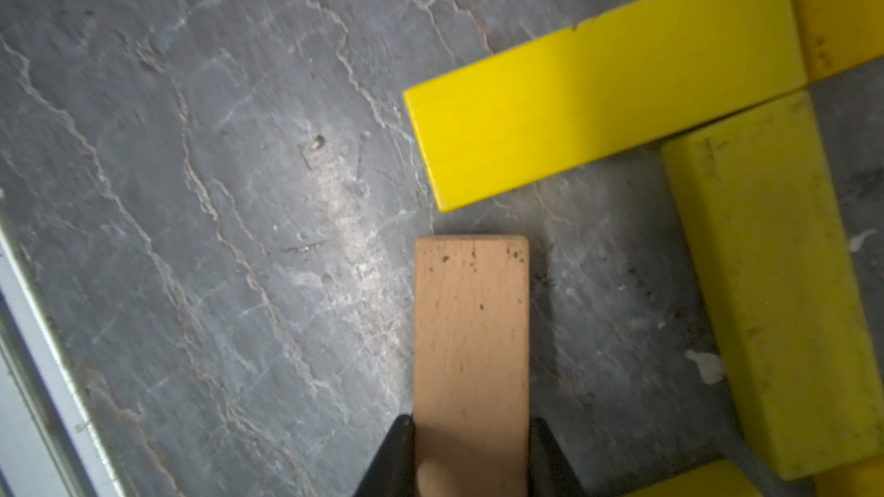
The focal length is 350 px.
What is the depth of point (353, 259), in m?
0.10
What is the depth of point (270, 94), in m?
0.10
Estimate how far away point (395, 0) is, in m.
0.09
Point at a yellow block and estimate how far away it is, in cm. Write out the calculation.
Pixel: (694, 53)
Edge pixels: (423, 157), (793, 15)
Apparent size = √((793 - 423)² + (157 - 15)²) = 396 px
Physical size ≈ 8.6 cm
Distance = focal length · physical size / apparent size = 350 · 8.6 / 396 = 7.6 cm
